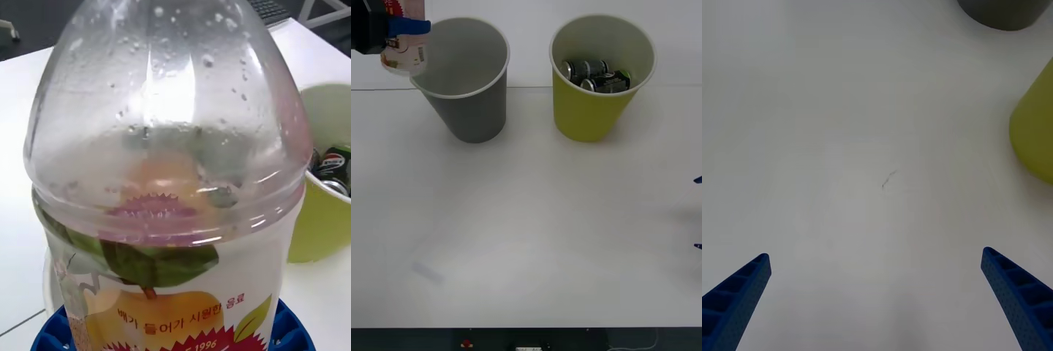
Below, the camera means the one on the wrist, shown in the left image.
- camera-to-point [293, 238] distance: 42.8cm
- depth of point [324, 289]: 47.7cm
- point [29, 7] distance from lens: 221.2cm
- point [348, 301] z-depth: 46.7cm
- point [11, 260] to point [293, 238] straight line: 41.9cm
